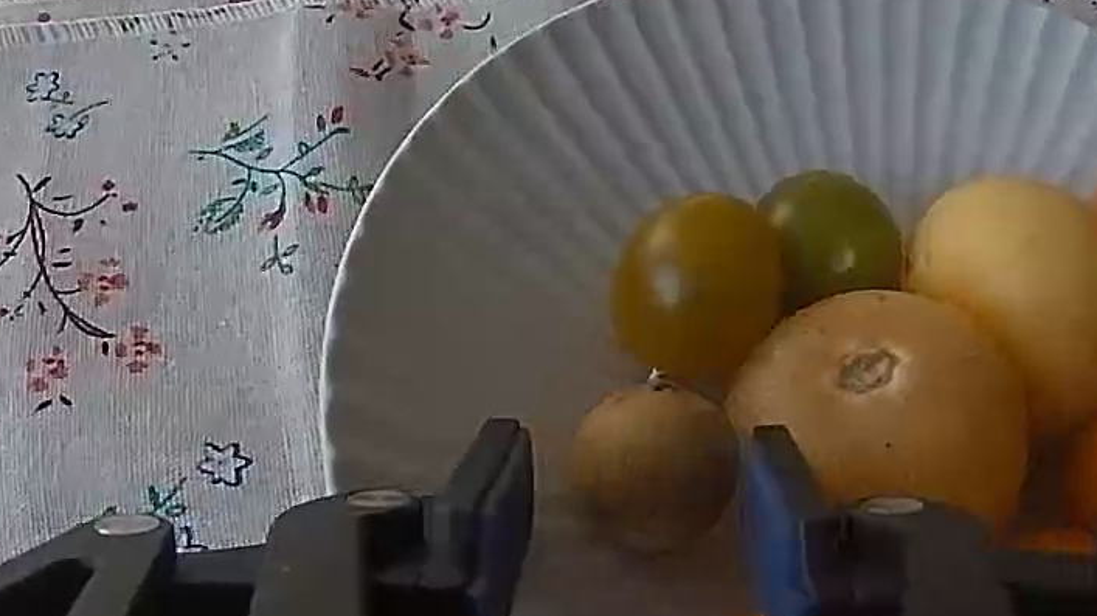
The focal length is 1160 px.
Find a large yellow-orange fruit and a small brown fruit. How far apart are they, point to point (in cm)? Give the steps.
Large yellow-orange fruit: pixel (874, 408), depth ~ 17.1 cm
Small brown fruit: pixel (655, 461), depth ~ 16.6 cm
Offset across the image ~ 3.4 cm
Depth offset = 17.1 - 16.6 = 0.5 cm
Total distance = sqrt(offset across the image**2 + depth offset**2) = sqrt(3.4**2 + 0.5**2) = 3.4 cm
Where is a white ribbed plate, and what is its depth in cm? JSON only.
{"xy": [515, 117], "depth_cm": 21.1}
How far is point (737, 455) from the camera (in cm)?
17.4
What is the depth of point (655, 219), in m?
0.194
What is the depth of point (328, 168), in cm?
23.0
